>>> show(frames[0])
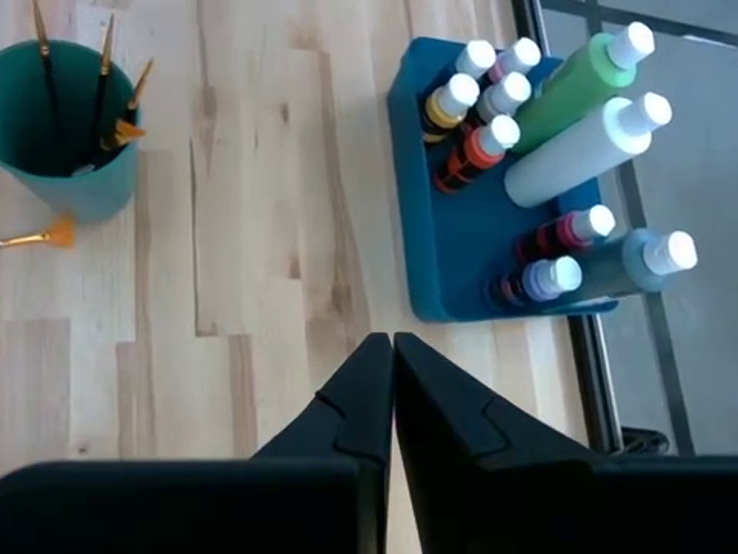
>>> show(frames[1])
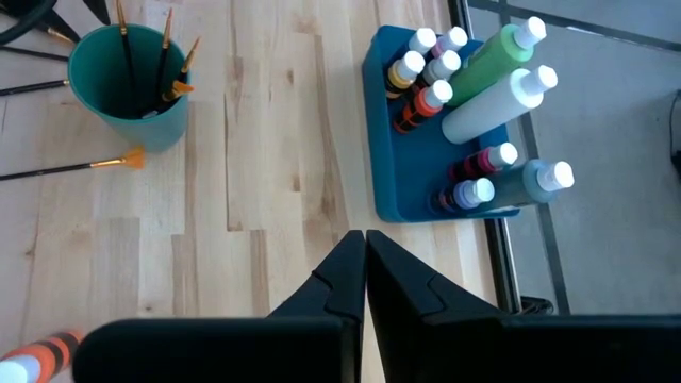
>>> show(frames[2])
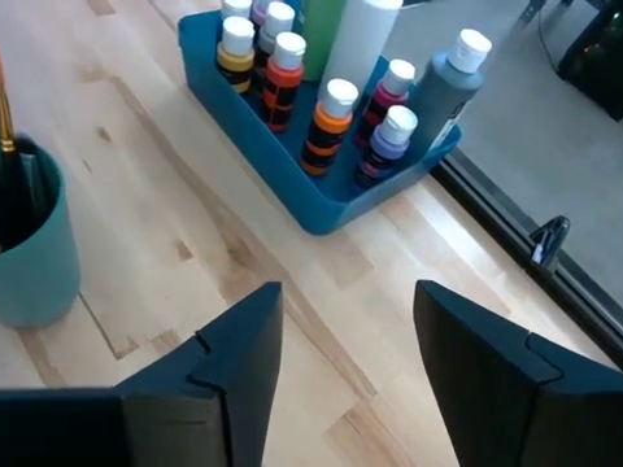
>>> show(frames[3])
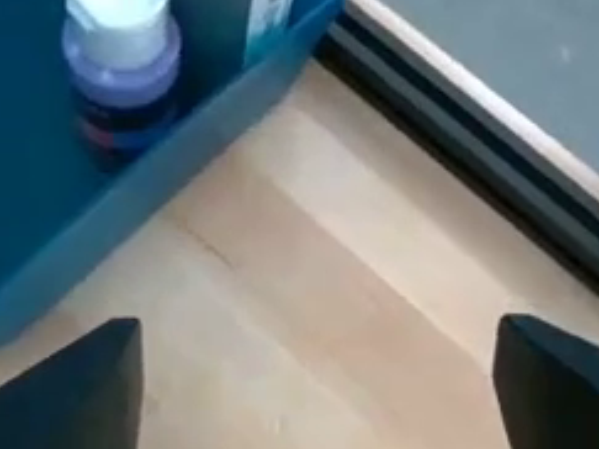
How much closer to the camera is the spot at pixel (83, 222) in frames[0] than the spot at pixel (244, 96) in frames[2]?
2.6 inches
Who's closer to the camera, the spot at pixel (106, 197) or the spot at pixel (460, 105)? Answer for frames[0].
the spot at pixel (106, 197)
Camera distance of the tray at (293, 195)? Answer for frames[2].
14.7 inches
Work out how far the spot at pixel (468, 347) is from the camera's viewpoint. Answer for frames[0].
18.4 inches
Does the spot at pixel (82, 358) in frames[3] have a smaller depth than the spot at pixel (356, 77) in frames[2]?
yes
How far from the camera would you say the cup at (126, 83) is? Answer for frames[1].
12.8 inches
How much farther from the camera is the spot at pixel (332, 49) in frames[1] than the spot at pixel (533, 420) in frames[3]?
15.3 inches
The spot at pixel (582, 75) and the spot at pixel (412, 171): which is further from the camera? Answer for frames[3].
the spot at pixel (582, 75)
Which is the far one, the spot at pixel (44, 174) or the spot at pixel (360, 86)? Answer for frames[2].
the spot at pixel (360, 86)
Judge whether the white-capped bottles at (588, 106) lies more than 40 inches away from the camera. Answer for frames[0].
no
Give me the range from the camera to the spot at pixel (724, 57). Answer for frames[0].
84.4 inches
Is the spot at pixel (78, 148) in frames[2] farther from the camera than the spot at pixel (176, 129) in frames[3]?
yes
